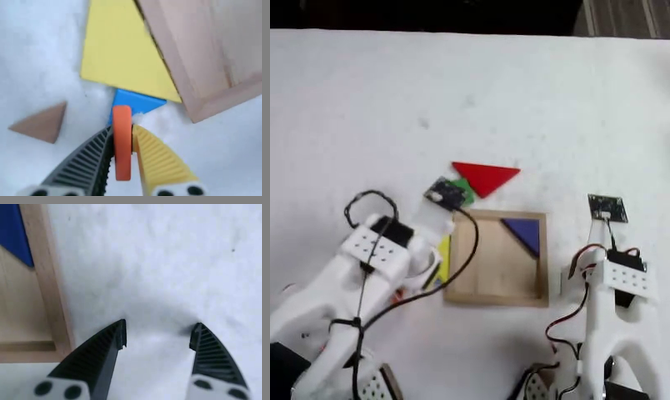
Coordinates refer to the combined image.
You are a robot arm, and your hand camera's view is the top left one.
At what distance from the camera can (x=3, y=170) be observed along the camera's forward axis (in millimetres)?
157

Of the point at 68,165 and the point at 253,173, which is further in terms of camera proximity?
the point at 253,173

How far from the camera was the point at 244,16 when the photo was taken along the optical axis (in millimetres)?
110

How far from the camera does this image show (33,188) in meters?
0.072

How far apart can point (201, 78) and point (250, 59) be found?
0.033 m

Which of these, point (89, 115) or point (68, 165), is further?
point (89, 115)

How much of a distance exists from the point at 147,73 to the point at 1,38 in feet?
0.309

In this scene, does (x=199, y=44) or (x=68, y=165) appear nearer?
(x=68, y=165)

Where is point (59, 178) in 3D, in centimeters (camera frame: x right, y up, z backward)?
(-3.0, -3.4, -7.9)

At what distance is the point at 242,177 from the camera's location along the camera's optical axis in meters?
0.158

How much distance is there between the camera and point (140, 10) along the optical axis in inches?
4.06

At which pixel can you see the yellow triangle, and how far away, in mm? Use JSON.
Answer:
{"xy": [119, 53], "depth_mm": 110}

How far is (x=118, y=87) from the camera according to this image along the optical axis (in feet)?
0.390

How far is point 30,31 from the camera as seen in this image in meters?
0.114

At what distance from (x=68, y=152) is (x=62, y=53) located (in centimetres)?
7.9

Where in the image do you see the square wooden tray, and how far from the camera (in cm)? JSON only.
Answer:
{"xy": [180, 78], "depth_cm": 11.7}

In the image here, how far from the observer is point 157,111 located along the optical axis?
13.5cm

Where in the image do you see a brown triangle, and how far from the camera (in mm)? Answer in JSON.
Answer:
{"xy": [41, 123], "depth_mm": 130}

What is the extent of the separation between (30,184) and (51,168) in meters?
0.028

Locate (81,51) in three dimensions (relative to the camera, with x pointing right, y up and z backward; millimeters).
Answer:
(-32, 30, -119)
